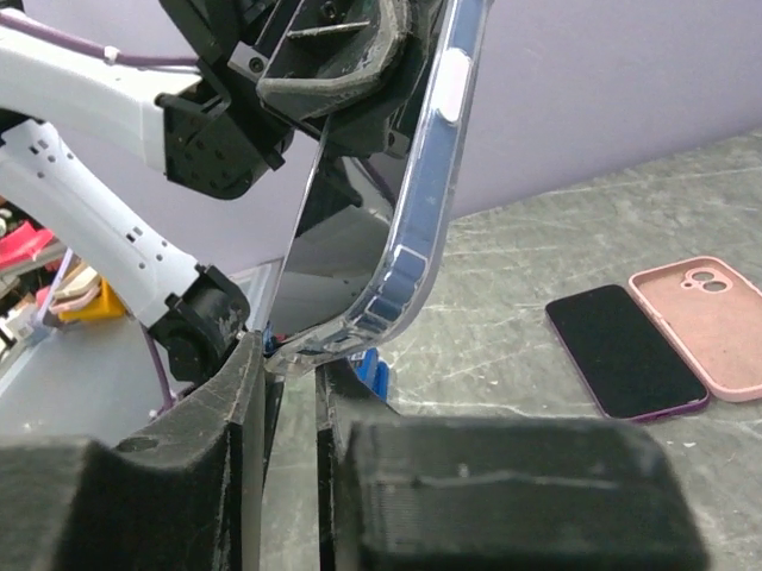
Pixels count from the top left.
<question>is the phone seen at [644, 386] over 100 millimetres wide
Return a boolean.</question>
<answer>False</answer>
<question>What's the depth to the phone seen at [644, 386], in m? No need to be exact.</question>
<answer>0.38 metres</answer>
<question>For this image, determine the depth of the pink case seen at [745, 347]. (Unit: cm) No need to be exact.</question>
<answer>38 centimetres</answer>
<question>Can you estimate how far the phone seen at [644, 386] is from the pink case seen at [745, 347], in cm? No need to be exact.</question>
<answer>8 centimetres</answer>
